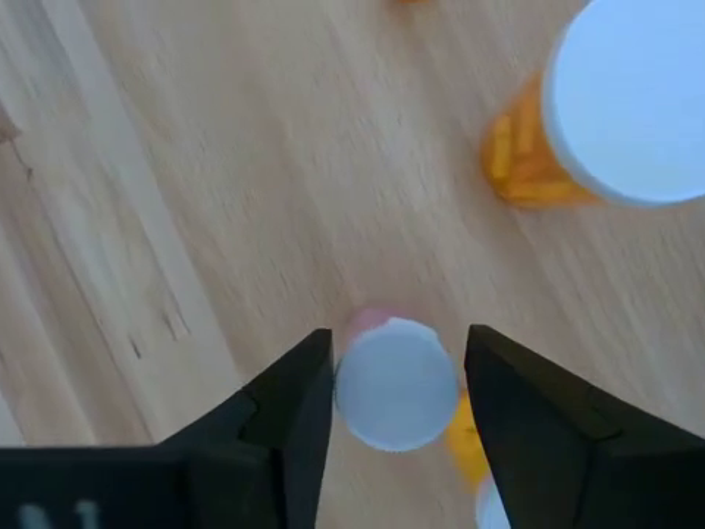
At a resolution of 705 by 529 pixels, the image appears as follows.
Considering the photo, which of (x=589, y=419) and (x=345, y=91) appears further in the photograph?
(x=345, y=91)

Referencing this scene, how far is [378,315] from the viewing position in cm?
15.8

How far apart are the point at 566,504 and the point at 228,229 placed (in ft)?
0.416

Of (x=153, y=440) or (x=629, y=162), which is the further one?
(x=153, y=440)

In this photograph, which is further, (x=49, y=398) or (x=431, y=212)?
(x=49, y=398)

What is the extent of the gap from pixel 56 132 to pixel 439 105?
0.265 metres

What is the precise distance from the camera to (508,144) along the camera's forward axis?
0.462 feet

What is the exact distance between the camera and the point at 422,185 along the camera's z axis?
15.8 cm

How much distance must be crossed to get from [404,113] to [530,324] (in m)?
0.082

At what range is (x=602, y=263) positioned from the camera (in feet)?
0.520

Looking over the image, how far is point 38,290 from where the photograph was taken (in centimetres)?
30.7

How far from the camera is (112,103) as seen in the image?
0.996 feet

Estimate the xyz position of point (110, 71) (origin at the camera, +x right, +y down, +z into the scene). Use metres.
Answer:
(-0.081, -0.064, 0.158)

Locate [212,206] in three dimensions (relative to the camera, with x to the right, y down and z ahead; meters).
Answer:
(-0.047, -0.019, 0.159)

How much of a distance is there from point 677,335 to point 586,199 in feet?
0.271

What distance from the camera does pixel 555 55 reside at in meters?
0.095

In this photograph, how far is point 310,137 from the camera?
15.8 cm

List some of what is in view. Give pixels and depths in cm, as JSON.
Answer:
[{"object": "small white-capped bottle", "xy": [394, 385], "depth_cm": 9.9}]
